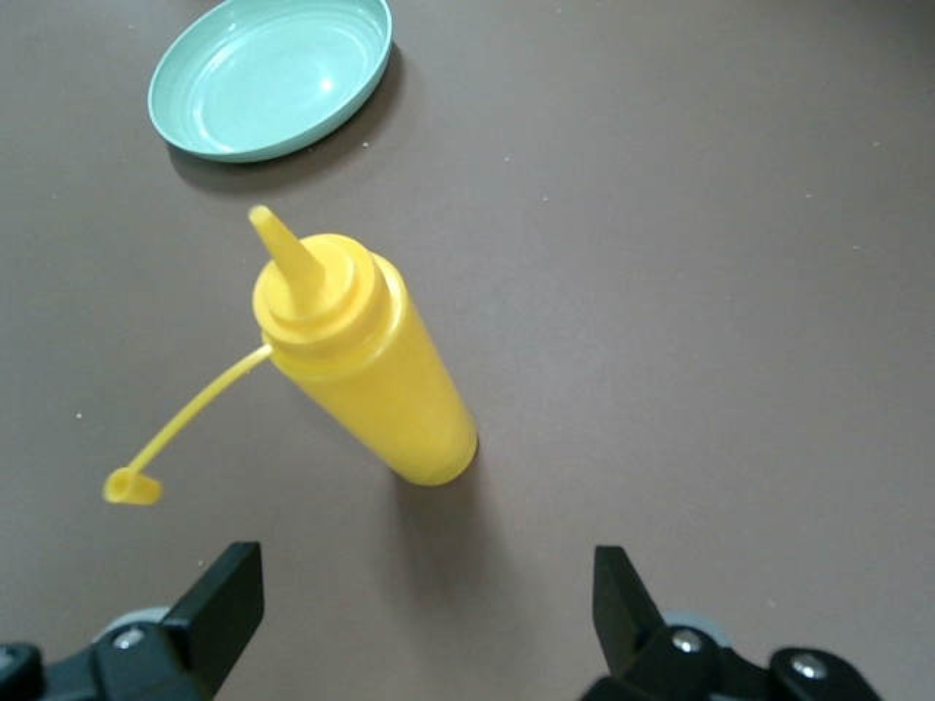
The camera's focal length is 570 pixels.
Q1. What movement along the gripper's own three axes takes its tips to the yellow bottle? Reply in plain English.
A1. Your fingertips get to the yellow bottle if you move the hand 0.024 m to the left, 0.065 m up and 0.000 m forward.

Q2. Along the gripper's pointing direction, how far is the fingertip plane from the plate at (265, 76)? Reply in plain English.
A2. To be level with the plate, the gripper must still advance 0.316 m.

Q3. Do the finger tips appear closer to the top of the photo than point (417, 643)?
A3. Yes.

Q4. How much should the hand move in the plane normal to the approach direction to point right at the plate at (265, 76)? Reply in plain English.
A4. In the end effector's frame, pointing the fingers straight at the plate at (265, 76) calls for a shift of 0.151 m to the left and 0.246 m up.

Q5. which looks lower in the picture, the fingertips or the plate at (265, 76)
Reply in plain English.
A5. The fingertips are lower in the picture.

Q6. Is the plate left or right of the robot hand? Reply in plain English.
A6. Compared with the jaws, the plate is off to the left.

